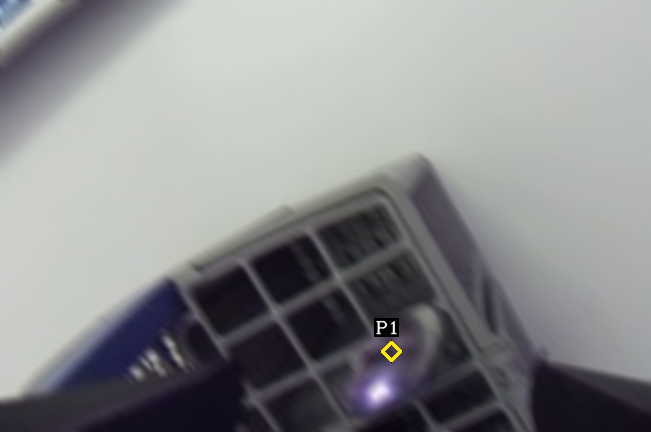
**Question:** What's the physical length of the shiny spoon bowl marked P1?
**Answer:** 3.0 cm

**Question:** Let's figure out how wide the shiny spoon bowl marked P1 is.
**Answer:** 1.7 cm

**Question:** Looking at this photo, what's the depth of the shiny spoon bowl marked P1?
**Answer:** 13.5 cm

